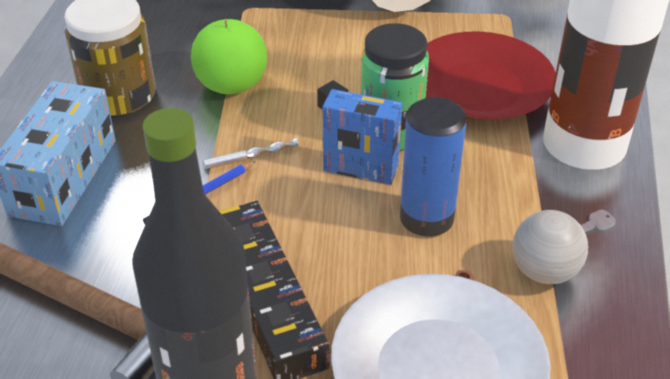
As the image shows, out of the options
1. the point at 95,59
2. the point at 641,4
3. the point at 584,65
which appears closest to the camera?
the point at 641,4

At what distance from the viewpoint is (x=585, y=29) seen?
88.9 cm

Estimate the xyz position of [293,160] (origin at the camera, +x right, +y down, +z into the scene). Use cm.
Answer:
(-4.3, -3.0, 99.7)

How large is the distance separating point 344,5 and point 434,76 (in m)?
0.19

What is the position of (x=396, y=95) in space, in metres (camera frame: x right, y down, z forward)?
(0.061, -0.093, 0.950)

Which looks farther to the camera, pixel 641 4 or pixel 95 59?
pixel 95 59

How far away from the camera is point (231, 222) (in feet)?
2.89

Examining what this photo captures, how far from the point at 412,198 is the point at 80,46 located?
383mm

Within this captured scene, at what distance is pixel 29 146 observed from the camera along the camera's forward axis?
0.91 meters

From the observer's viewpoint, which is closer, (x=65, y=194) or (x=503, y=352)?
(x=503, y=352)

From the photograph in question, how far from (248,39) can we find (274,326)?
1.209ft

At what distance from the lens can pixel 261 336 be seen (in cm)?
79.7

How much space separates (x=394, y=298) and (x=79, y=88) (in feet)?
1.29

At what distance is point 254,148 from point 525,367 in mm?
370

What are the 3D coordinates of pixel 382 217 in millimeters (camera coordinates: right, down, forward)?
(47, 27, 936)

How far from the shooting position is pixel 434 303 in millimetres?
845

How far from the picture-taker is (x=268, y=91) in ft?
3.55

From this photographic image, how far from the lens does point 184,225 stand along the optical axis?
60.3 centimetres

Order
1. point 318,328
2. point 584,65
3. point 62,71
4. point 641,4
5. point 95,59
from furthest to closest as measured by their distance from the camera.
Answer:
point 62,71, point 95,59, point 584,65, point 641,4, point 318,328

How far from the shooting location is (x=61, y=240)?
914 millimetres

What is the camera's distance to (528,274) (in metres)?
0.85

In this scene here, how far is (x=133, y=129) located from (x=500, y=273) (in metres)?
0.42
